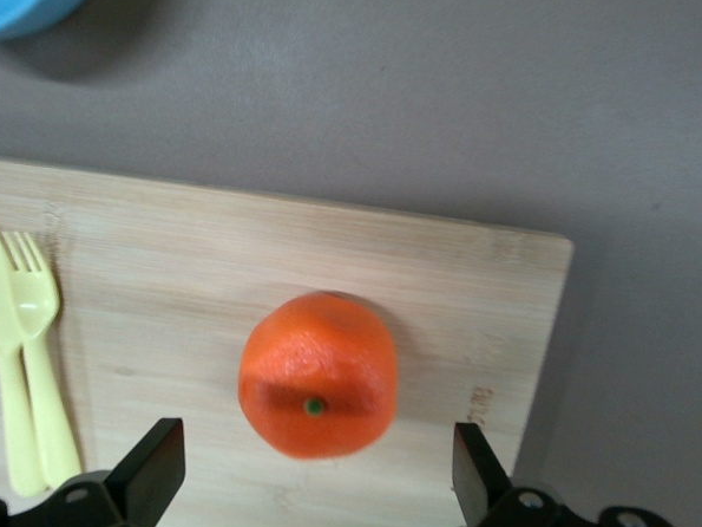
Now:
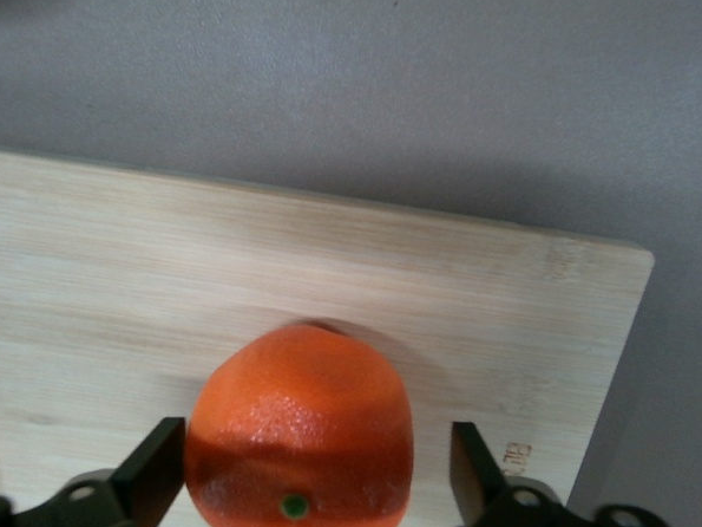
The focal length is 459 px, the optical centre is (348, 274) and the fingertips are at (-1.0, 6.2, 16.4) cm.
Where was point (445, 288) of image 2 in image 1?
[422, 268]
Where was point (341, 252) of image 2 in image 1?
[346, 242]
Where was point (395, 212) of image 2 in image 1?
[384, 213]
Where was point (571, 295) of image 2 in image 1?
[514, 273]
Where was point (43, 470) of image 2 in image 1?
[123, 412]
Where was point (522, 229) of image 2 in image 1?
[475, 225]
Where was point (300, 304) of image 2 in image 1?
[316, 280]
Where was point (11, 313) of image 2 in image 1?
[108, 290]
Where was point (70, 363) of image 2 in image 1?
[148, 327]
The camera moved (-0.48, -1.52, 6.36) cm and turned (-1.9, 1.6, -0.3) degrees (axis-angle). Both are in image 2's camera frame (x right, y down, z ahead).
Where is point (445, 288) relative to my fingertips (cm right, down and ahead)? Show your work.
Match in image 1: (422, 268)
Lens distortion: small
With the camera's turn undone = (422, 268) rotated by (1.9, -1.6, 0.3) degrees = (409, 253)
Parallax in x = 409 - 445 = -36 px
Pixels from centre = 409 - 348 = 61 px
Depth = (focal length * move right - pixels from centre * move ahead) / parallax = (459 * (-0.48) - 61 * 6.36) / (-36) = (-220.32 - 387.96) / (-36) = -608.28 / (-36) = 16.9 cm
Right of the camera = (x - centre x) * depth / focal length = (445 - 348) * 16.9 / 459 = 3.6 cm
Down from the camera = (y - centre y) * depth / focal length = (288 - 274) * 16.9 / 459 = 0.5 cm
From the fingertips = (right, down, depth) - fingertips = (3.6, 0.5, 16.9) - (-1.0, 6.2, 16.4) = (4.6, -5.7, 0.5) cm
If I closed now, would that point be between the fingertips? no
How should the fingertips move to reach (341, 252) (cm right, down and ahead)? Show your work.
Match in image 1: (346, 242)
Lens distortion: small
With the camera's turn undone = (346, 242) rotated by (1.9, -1.6, 0.3) degrees = (333, 227)
Parallax in y = 227 - 252 = -25 px
Pixels from centre = 227 - 274 = -47 px
Depth = (focal length * move down - pixels from centre * move ahead) / parallax = (459 * (-1.52) - (-47) * 6.36) / (-25) = (-697.68 - (-298.92)) / (-25) = -398.76 / (-25) = 16.0 cm
Right of the camera = (x - centre x) * depth / focal length = (341 - 348) * 16.0 / 459 = -0.2 cm
Down from the camera = (y - centre y) * depth / focal length = (252 - 274) * 16.0 / 459 = -0.8 cm
From the fingertips = (right, down, depth) - fingertips = (-0.2, -0.8, 16.0) - (-1.0, 6.2, 16.4) = (0.8, -7.0, -0.4) cm
If I closed now, would that point be between the fingertips? no
